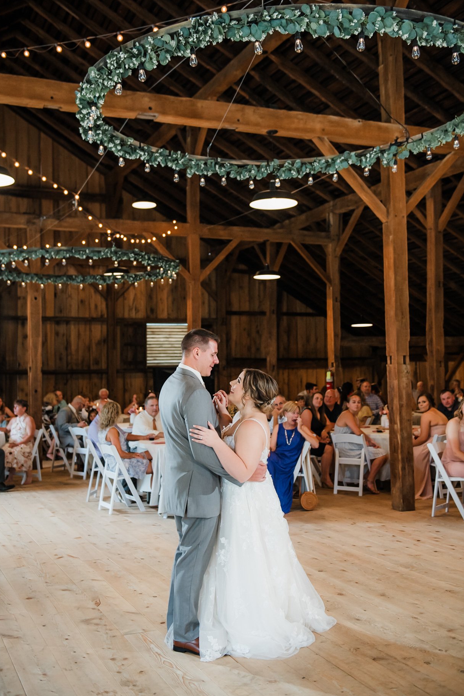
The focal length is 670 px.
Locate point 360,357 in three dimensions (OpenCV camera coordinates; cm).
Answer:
(356, 27, 1866)

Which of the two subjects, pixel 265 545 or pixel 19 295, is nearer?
pixel 265 545

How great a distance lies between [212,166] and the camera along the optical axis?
20.4ft

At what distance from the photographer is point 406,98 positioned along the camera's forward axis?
952cm

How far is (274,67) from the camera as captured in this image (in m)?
9.72

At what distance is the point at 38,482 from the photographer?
9662 millimetres

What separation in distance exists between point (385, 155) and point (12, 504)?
222 inches

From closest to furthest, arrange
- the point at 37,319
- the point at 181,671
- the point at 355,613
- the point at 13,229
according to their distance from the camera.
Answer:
the point at 181,671, the point at 355,613, the point at 37,319, the point at 13,229

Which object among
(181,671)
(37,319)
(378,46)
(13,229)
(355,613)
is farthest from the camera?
(13,229)

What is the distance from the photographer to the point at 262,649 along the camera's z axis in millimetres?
3382

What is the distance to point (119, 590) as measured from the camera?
15.1 feet

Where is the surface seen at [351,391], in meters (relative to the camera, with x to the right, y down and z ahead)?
(2.09, 0.77, 11.81)

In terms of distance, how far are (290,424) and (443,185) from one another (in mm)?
5982

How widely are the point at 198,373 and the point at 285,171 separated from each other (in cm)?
350

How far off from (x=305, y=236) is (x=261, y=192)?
20.0ft

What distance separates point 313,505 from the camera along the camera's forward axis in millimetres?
7126

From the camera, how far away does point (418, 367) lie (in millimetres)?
18595

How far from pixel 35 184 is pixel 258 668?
13.9 m

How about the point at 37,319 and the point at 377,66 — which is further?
the point at 37,319

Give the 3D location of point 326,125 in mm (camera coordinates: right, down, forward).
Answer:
(940, -2226, 6731)

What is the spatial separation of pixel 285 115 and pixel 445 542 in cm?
421

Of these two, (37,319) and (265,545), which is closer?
(265,545)

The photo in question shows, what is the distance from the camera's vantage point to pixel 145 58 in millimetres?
4069
